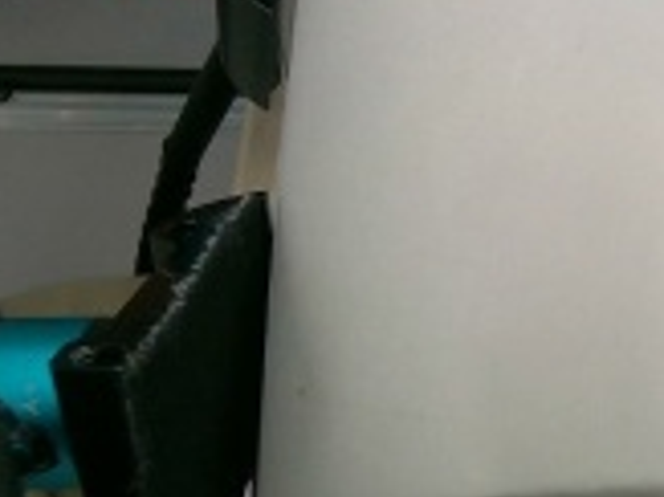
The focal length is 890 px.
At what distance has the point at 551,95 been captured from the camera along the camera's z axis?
0.221 ft

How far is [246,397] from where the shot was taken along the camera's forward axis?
8.2 cm

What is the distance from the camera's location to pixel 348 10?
8.4cm

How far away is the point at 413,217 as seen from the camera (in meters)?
0.068

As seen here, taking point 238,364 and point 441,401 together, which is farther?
point 238,364

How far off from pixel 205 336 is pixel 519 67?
0.109 feet

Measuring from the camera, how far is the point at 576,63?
6.8cm

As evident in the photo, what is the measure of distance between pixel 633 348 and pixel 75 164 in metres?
1.402

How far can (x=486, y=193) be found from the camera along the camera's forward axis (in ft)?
0.216

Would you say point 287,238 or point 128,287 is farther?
point 128,287

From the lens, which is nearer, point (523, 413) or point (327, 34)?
point (523, 413)

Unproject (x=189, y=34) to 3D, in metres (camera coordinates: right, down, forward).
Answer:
(-0.245, -0.382, 1.691)

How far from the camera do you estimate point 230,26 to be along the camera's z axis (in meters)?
0.129

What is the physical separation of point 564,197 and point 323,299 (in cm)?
2.1

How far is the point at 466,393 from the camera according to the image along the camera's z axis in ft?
0.196

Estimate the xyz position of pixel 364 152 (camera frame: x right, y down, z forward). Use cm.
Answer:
(0.3, -0.8, 7.4)

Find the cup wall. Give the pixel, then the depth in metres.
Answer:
[576, 222], 0.063 metres
